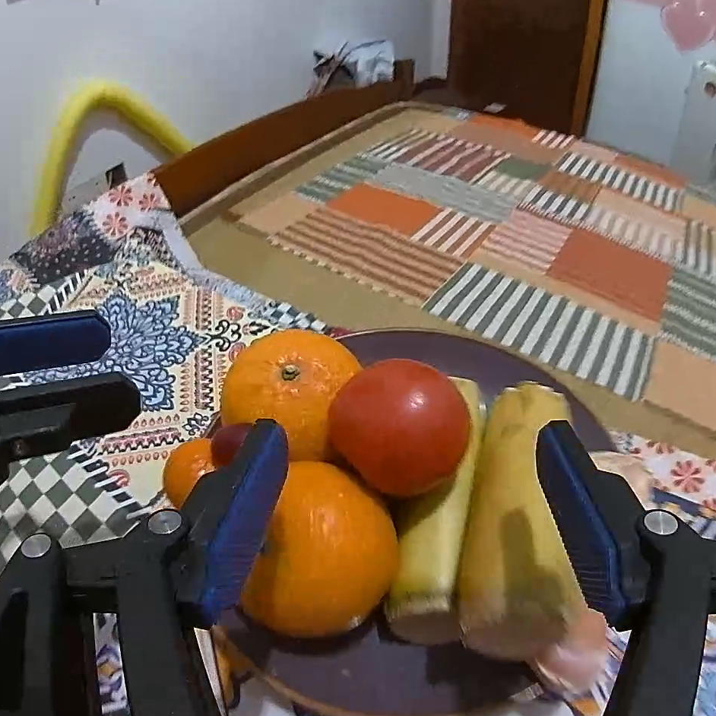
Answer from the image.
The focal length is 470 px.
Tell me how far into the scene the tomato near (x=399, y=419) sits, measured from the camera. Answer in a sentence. Relative to the camera, the tomato near (x=399, y=419) sits at a depth of 15.0 centimetres.
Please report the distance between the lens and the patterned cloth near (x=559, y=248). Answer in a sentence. The estimated depth of the patterned cloth near (x=559, y=248) from the camera is 71.4 centimetres.
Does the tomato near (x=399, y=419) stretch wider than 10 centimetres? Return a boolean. false
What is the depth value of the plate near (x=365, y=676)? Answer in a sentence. In this image, the depth of the plate near (x=365, y=676) is roughly 13.2 centimetres.
